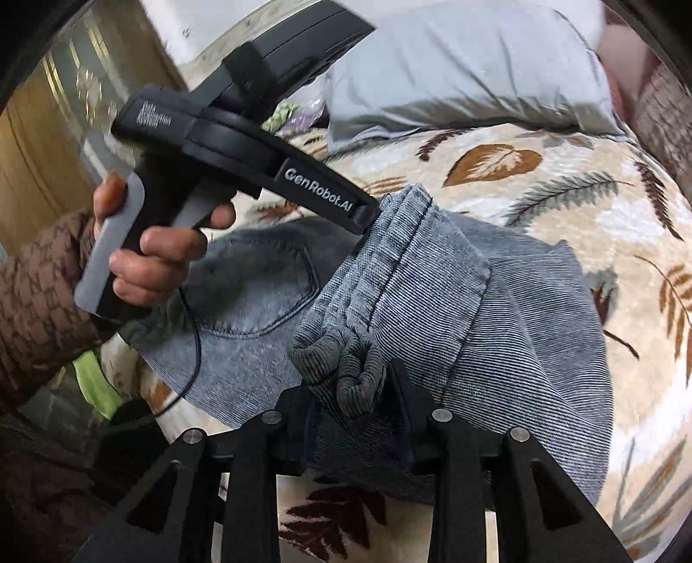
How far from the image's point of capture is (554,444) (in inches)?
3.04

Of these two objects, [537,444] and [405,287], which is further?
[405,287]

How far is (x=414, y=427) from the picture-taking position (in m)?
0.077

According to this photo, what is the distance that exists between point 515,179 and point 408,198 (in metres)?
0.223

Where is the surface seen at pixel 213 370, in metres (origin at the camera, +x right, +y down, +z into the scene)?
(-0.108, 0.057, 0.183)

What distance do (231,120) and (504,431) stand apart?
0.161 meters

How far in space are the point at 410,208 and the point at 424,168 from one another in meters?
0.243

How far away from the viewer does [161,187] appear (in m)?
0.096

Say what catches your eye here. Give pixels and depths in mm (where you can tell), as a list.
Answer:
- pillow (475, 73)
- brown patterned sleeve (39, 298)
- pants (519, 328): 120 mm

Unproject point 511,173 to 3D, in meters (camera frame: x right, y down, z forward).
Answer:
(0.203, -0.155, 0.265)

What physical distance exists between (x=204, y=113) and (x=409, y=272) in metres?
0.119

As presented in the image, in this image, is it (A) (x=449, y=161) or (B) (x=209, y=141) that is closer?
(B) (x=209, y=141)

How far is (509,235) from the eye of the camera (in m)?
0.172

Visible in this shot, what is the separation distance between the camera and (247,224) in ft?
1.273

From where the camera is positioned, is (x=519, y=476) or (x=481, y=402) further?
(x=481, y=402)

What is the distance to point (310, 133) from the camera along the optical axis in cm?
61.5

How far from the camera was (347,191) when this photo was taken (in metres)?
0.097

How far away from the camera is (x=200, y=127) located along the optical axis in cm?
6.8
